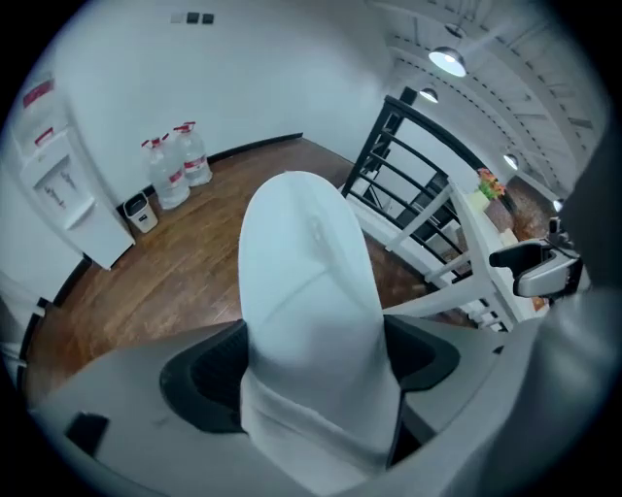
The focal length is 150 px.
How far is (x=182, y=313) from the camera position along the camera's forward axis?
0.64 metres
